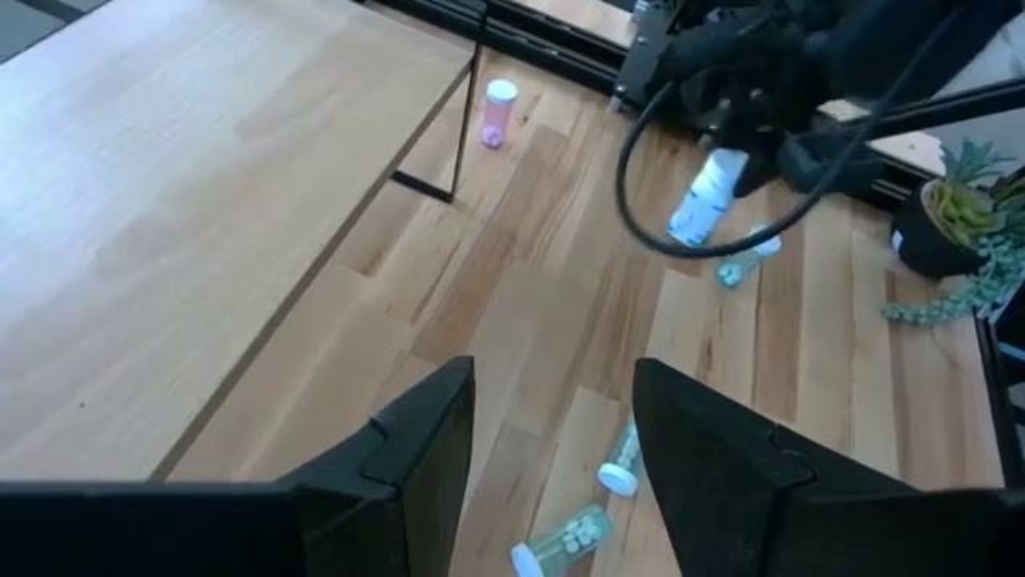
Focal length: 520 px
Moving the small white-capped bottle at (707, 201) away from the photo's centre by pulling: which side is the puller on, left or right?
right
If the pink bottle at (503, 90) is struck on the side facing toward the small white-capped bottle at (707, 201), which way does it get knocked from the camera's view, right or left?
left
